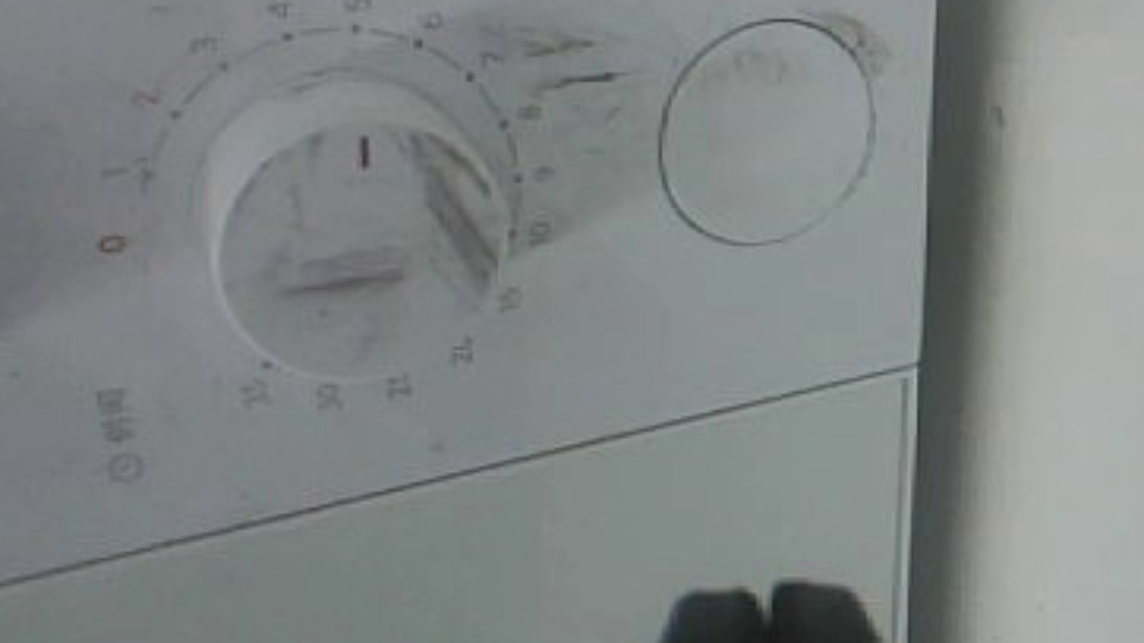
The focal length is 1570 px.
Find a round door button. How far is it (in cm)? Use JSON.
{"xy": [767, 140], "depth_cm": 23.6}
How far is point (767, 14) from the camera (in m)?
0.228
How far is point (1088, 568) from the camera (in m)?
0.266
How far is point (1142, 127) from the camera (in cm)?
23.2
